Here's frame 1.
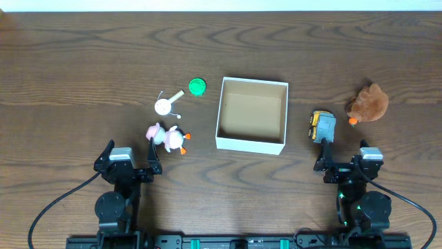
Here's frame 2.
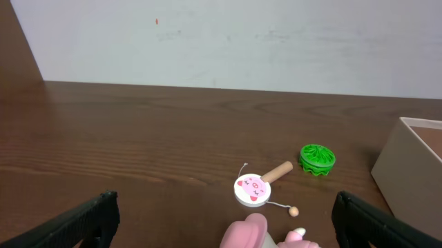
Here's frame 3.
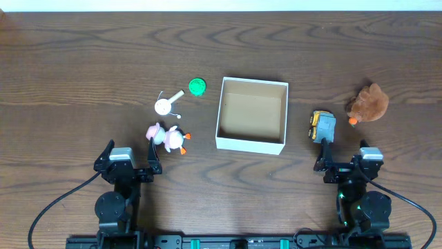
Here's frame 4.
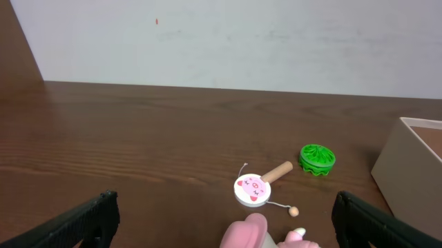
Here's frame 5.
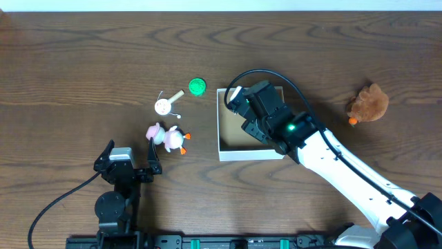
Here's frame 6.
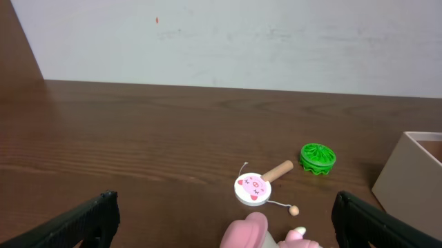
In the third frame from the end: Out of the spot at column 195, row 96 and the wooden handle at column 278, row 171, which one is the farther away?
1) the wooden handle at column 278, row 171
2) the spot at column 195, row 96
2) the spot at column 195, row 96
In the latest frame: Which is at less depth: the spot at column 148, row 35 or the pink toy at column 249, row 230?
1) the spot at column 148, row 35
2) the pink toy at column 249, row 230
2) the pink toy at column 249, row 230
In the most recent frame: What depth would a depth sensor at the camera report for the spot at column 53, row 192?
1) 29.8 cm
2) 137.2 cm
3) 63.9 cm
1) 29.8 cm
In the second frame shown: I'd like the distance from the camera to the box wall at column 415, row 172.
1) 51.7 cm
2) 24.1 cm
2) 24.1 cm
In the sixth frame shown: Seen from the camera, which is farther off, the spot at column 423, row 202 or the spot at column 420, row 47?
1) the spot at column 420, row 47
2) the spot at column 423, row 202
1) the spot at column 420, row 47
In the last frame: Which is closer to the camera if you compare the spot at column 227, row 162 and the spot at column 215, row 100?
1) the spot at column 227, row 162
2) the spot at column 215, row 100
1) the spot at column 227, row 162
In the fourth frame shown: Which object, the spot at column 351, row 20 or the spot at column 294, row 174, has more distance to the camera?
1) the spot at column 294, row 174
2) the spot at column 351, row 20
2) the spot at column 351, row 20
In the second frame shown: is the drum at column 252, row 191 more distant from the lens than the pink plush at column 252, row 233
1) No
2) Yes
2) Yes
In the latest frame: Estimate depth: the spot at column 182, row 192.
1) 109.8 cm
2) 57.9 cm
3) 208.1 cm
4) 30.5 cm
4) 30.5 cm
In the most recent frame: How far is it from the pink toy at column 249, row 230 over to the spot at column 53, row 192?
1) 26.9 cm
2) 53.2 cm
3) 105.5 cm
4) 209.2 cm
1) 26.9 cm
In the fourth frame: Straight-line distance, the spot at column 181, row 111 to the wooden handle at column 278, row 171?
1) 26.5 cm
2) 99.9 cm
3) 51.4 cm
1) 26.5 cm
